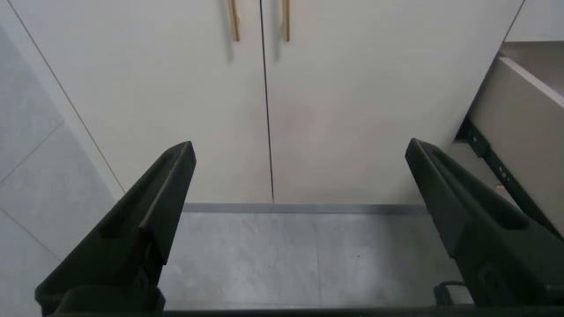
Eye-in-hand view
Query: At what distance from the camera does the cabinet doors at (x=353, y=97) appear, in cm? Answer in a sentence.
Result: The camera is separated from the cabinet doors at (x=353, y=97) by 58.3 cm.
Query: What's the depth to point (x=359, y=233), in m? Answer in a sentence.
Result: From the lens, point (x=359, y=233) is about 0.875 m away.
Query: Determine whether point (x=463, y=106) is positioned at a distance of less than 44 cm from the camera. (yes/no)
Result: no
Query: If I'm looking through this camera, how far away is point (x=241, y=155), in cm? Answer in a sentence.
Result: The camera is separated from point (x=241, y=155) by 69.9 cm.
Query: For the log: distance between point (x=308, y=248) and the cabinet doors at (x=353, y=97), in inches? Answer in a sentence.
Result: distance from point (x=308, y=248) to the cabinet doors at (x=353, y=97) is roughly 18.9 in
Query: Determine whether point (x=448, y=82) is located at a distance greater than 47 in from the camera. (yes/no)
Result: no
